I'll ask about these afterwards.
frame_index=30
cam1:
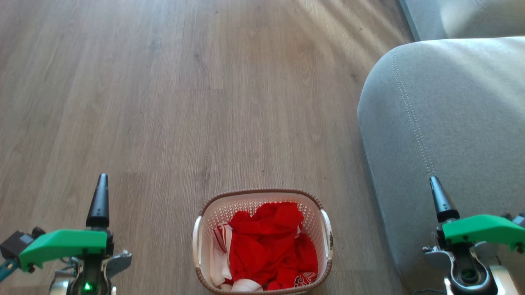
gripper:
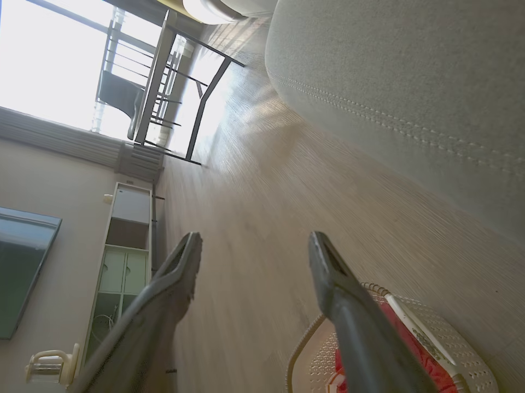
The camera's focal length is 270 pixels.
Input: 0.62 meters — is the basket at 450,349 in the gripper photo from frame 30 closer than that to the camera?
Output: Yes
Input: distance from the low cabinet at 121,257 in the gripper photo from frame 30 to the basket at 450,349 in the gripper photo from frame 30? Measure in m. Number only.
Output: 2.081
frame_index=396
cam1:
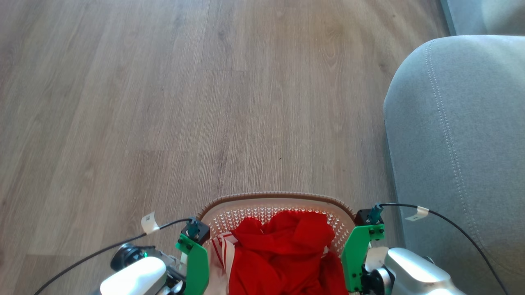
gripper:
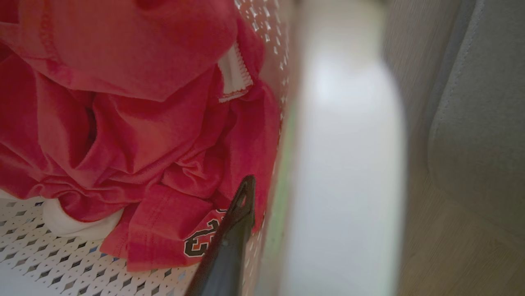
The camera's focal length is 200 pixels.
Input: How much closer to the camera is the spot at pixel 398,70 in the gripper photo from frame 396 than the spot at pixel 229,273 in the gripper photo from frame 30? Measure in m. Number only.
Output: 0.842
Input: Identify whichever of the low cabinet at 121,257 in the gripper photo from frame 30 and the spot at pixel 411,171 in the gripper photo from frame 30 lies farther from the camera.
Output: low cabinet at 121,257 in the gripper photo from frame 30
